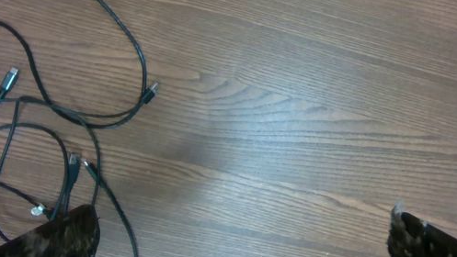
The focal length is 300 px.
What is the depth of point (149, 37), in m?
0.40
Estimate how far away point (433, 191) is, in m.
0.45
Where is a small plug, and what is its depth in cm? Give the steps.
Pixel: (11, 77)
Opposite edges: (3, 92), (16, 67)
Size in the image = √((16 − 3)² + (92 − 67)²) = 28 px
Physical size ≈ 3.4 cm
Distance from the camera = focal length × physical size / size in the image = 300 × 3.4 / 28 = 36.4 cm
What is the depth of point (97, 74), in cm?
38.9
